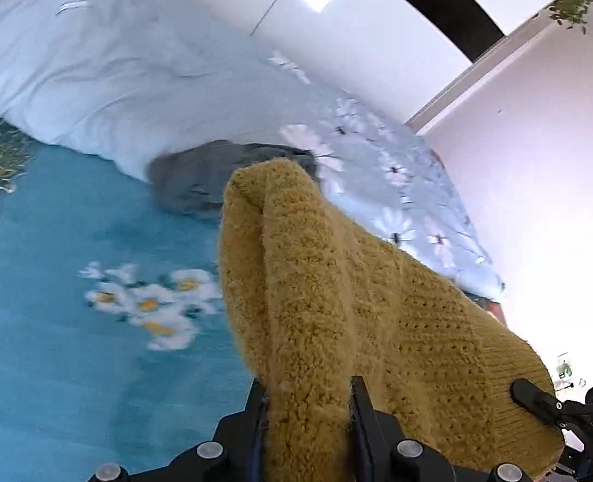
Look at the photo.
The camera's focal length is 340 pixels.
1. How far is pixel <385, 217> from where the picture was taken? Give it in inches. Format: JSON
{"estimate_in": 32.7}
2. What's the length of the vector from pixel <417, 462> to pixel <410, 97>? Give it in inches. Format: JSON
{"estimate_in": 76.7}
3. Please determine whether pixel <525, 255> is closer to the camera than pixel <417, 462>. Format: JSON
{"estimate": false}
4. Looking at this photo, what's the depth of pixel <354, 63>? Give it in inches. Format: JSON
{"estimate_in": 59.8}
5. Could you work out the distance between pixel <131, 303> and pixel <354, 63>? Give it in inches. Format: JSON
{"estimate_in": 61.5}
6. What's the spatial distance between pixel <525, 255> and pixel <70, 359>? Give it in inches. Format: JSON
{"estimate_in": 96.5}
7. Is the separation between pixel <70, 359> and the camera under 30 in? Format: JSON
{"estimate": true}
